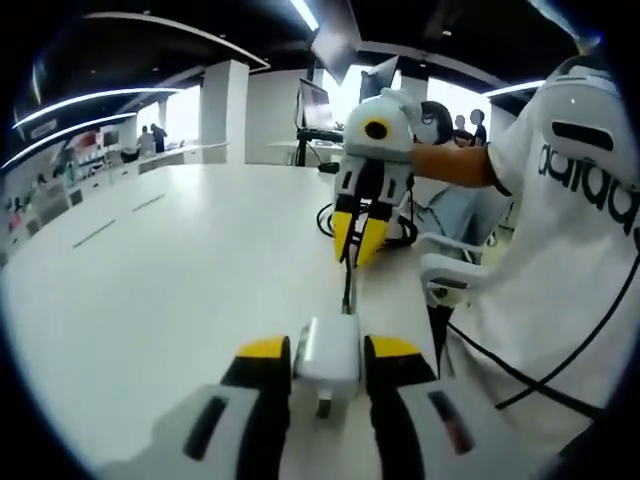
**How much extra depth does the worktop at x=150, y=270 have over the spot at x=204, y=326? I need it in m. Number only.**
0.045

**How much extra depth does the spot at x=206, y=229 have over the white charger adapter at x=326, y=352? I need it in m. Number only.**
0.192

**How much extra depth does the spot at x=314, y=108 have over the spot at x=391, y=108? I need it in m. Number only.**
0.651

